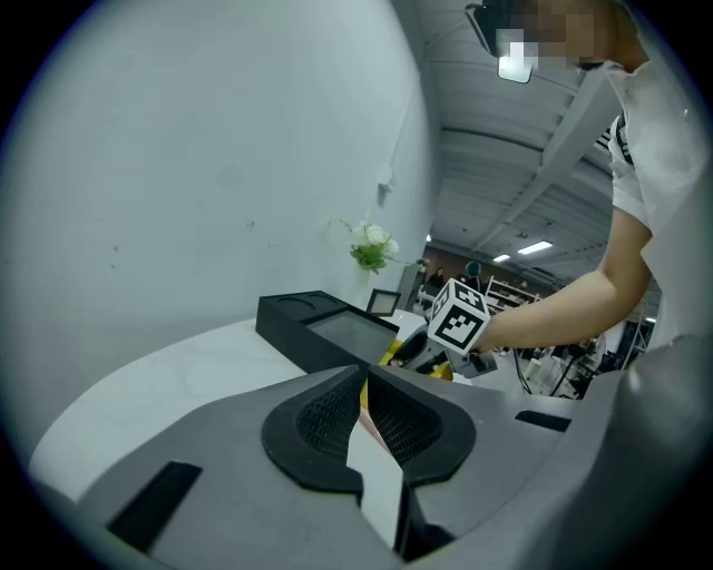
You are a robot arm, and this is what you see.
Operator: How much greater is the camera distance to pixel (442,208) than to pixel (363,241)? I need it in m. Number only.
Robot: 2.486
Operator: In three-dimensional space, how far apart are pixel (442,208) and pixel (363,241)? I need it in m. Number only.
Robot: 3.267
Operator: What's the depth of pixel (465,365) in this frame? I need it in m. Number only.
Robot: 0.220
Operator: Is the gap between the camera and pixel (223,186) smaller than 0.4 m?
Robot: yes
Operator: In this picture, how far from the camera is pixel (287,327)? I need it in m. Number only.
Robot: 0.277
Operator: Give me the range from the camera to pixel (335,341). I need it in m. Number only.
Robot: 0.286
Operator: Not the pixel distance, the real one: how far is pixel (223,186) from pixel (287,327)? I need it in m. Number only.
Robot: 0.283
